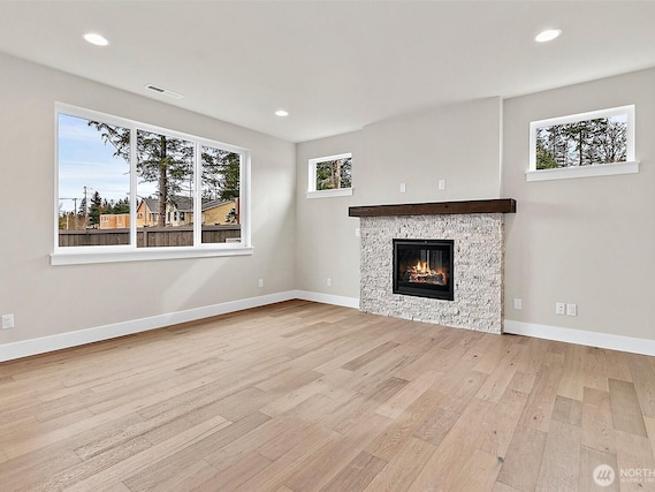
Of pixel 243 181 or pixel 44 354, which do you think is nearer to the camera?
pixel 44 354

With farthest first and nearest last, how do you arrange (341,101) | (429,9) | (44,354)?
(341,101)
(44,354)
(429,9)

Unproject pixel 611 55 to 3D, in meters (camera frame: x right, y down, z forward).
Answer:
(2.53, -1.69, 3.15)

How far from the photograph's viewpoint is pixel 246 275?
18.1 feet

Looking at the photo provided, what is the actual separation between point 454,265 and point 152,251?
370 centimetres

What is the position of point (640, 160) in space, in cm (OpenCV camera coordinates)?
(306, -83, 346)

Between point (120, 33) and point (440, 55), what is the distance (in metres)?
2.67

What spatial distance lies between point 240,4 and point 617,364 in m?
4.28

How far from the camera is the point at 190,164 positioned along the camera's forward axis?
4.90 meters

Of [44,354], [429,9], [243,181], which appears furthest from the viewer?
[243,181]

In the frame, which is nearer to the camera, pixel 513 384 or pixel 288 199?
pixel 513 384

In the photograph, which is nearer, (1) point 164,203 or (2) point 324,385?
(2) point 324,385

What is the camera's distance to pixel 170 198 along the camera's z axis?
4670mm

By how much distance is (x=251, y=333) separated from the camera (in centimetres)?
414

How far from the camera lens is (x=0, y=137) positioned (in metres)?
3.20

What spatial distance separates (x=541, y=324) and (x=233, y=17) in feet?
13.9

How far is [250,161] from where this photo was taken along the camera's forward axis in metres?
5.58

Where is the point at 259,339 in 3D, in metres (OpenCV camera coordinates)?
(-0.74, 1.02, 3.92)

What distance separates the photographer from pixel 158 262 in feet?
14.5

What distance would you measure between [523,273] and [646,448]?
7.83 feet

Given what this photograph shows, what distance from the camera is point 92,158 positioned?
12.9ft

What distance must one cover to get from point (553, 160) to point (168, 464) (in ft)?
14.7

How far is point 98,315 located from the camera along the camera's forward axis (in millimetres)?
3881
